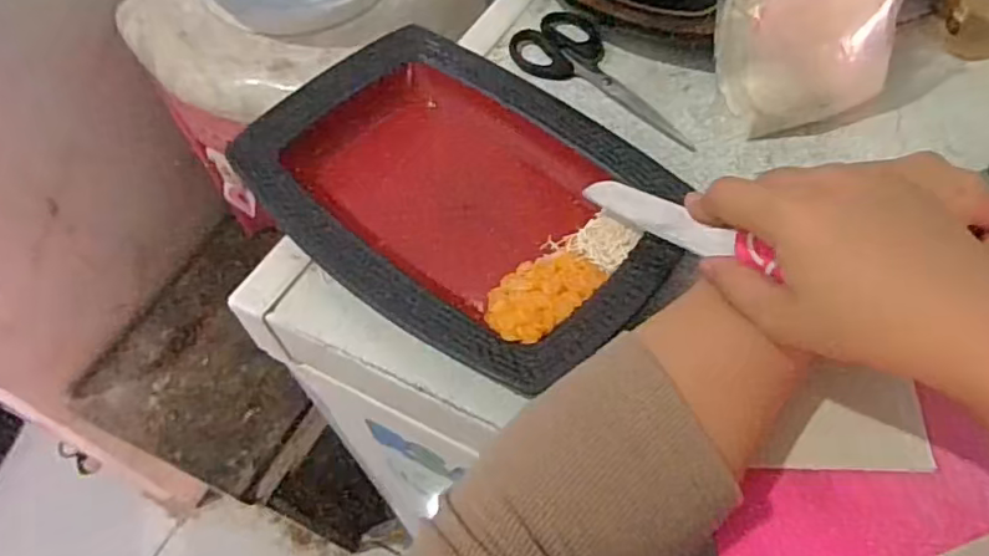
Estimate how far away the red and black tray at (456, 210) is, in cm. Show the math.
Endpoints: (287, 97), (640, 323)
True size ≈ 24.1 cm
Size in pixels = √((640 − 287)² + (323 − 97)²) = 419 px
Focal length ≈ 690 px
Depth = focal length × true size ÷ size in pixels = 690 × 24.1 ÷ 419 = 39.7 cm
